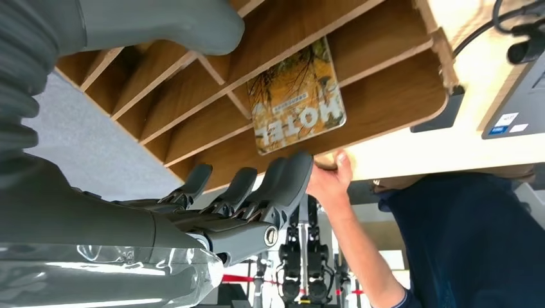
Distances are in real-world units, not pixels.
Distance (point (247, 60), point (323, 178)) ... 12.2 in
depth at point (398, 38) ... 4.8 in
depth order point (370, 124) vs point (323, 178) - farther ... Point (323, 178)
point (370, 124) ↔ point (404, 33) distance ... 1.7 in
